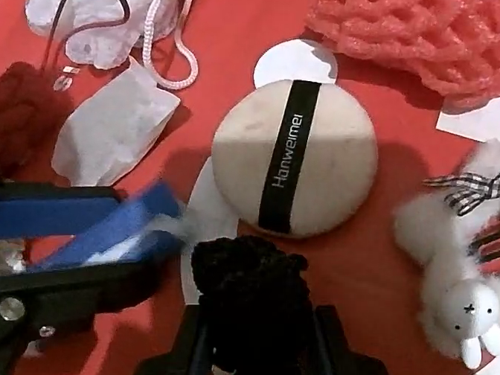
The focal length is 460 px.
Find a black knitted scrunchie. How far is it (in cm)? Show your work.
Location: (258, 311)
Endpoints: (208, 326), (311, 316)
Apparent span = sqrt((311 - 208)^2 + (326 - 316)^2) = 103 px
Real span ≈ 2.4 cm
Depth = focal length * real span / apparent span = 460 * 2.4 / 103 = 10.7 cm
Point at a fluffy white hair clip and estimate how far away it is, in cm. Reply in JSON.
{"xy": [485, 213], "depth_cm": 11.7}
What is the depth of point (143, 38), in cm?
18.0
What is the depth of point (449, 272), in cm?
11.2
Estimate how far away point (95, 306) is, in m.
0.122
